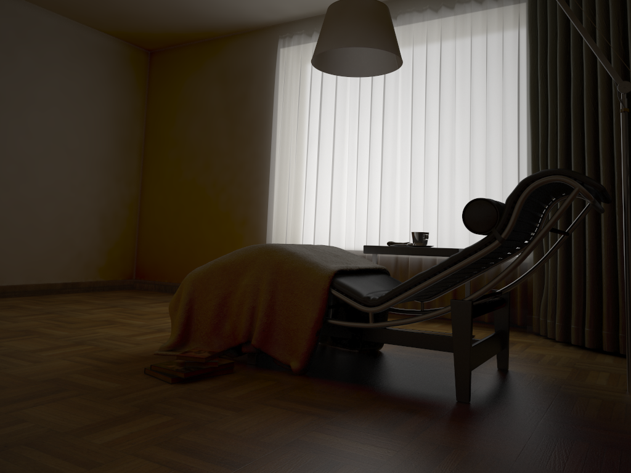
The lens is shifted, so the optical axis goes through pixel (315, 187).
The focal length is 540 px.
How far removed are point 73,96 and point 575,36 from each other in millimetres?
4130

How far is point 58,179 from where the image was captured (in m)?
4.81

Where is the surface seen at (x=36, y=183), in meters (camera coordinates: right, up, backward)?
(-2.38, 0.03, -4.64)

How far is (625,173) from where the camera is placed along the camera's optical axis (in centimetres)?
215

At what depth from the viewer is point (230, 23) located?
4.93 metres

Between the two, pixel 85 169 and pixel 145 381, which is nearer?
pixel 145 381

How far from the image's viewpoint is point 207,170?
515 cm

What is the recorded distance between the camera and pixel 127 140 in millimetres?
5471

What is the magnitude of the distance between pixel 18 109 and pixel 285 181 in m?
2.29

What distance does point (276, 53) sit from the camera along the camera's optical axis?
4873 mm

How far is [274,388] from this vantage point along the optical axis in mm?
1941

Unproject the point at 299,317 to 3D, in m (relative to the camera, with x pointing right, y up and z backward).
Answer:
(-0.06, -0.52, -2.19)

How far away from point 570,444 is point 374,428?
53 cm

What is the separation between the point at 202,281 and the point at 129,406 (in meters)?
0.85

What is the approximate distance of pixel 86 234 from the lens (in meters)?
5.05

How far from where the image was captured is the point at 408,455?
1.36 meters

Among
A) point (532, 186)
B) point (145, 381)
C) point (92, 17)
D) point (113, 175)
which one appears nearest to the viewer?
point (532, 186)

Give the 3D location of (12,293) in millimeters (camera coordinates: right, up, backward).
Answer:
(-2468, -864, -4435)

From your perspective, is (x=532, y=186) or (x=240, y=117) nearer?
(x=532, y=186)

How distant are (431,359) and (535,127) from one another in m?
1.74

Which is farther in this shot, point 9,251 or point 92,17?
point 92,17

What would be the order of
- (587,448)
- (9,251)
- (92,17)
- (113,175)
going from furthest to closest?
(113,175) > (92,17) > (9,251) > (587,448)

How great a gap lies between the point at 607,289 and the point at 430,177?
4.69 ft
